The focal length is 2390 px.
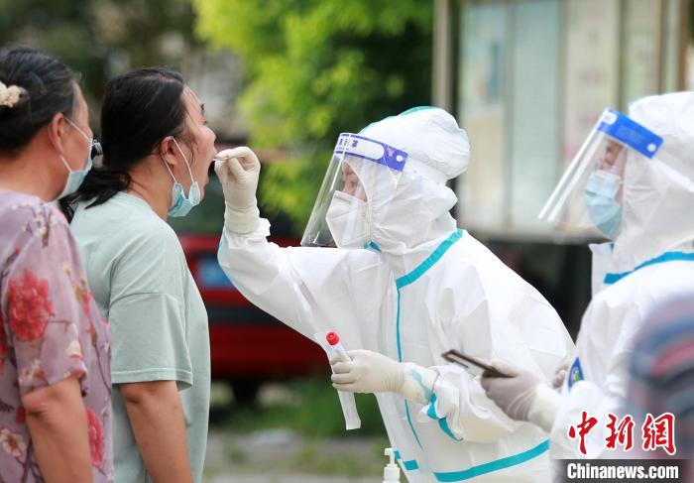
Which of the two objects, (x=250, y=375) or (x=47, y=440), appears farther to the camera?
(x=250, y=375)

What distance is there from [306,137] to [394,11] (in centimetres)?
122

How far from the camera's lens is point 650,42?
1343 cm

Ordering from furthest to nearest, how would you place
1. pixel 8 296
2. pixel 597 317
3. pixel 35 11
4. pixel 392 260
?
pixel 35 11
pixel 392 260
pixel 597 317
pixel 8 296

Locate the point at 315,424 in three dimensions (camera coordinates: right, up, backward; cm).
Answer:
(-19, -113, -1466)

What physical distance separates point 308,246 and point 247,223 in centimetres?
19

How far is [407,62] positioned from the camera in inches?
603

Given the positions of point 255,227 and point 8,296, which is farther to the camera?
point 255,227

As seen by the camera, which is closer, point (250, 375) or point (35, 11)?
point (250, 375)

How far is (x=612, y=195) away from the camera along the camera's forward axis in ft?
20.3

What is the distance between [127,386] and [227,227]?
153 centimetres

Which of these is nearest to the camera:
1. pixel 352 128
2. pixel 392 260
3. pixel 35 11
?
pixel 392 260

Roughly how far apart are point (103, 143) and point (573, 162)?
1558mm

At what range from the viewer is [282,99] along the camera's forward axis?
14734 mm

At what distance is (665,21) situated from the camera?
1286 centimetres

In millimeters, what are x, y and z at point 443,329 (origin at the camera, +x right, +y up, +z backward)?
(245, -224, -6059)

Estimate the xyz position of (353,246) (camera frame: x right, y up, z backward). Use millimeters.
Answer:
(17, -13, -6441)

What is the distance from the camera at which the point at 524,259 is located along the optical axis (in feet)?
48.3

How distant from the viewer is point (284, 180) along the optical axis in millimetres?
15273

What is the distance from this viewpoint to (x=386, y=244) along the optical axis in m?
6.34

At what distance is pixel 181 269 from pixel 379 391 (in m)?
0.74

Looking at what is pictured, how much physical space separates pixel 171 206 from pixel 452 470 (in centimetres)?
102

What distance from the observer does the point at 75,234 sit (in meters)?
5.29
